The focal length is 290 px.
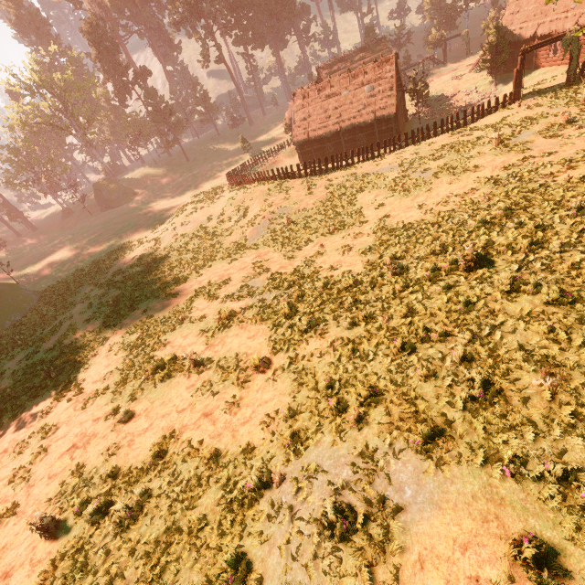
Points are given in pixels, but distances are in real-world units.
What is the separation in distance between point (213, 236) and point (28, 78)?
157 feet

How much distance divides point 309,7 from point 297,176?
65779 millimetres

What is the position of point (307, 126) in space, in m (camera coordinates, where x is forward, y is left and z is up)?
(35.88, -1.85, 20.35)

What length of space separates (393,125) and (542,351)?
1291 inches

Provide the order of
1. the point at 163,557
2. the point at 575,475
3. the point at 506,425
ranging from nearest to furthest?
the point at 575,475
the point at 506,425
the point at 163,557

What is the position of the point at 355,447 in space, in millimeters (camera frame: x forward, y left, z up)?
(6371, -1364, -3375)

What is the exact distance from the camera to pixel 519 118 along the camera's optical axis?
21422mm

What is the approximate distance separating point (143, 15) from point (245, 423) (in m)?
83.9

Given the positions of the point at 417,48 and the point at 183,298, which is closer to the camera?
the point at 183,298

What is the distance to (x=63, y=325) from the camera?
21172mm

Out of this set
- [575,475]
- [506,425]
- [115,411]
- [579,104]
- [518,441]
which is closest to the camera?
[575,475]

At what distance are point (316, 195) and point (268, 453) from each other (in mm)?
20483

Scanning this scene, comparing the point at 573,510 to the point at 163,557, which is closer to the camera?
the point at 573,510

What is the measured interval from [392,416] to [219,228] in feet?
72.3

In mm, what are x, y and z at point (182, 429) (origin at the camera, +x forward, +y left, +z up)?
(9641, 3630, -4504)

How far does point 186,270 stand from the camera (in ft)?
71.7

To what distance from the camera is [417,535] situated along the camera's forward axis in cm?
447

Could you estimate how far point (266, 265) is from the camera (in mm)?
18500

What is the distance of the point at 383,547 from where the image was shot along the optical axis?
4531 millimetres

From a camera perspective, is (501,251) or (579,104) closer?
(501,251)

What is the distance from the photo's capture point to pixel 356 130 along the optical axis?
111 feet

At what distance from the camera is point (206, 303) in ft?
54.7

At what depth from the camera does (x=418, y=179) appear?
1958 centimetres
